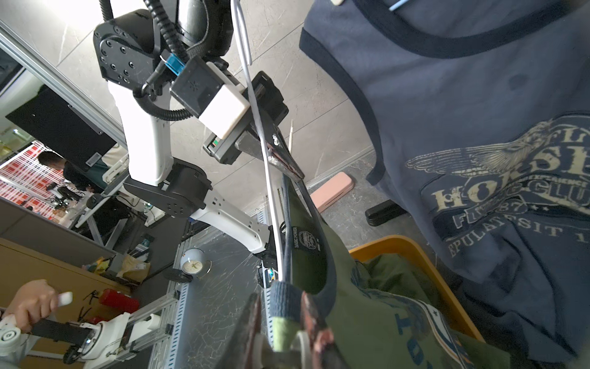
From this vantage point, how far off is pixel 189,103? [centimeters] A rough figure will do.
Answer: 14 cm.
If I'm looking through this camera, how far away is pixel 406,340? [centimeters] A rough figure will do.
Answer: 9 cm.
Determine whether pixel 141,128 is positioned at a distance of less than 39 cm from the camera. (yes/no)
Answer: Yes.
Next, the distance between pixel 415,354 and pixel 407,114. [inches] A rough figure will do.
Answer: 10 in.
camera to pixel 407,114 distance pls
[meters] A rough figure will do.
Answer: 0.25 m.
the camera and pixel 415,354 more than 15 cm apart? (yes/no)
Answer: No.
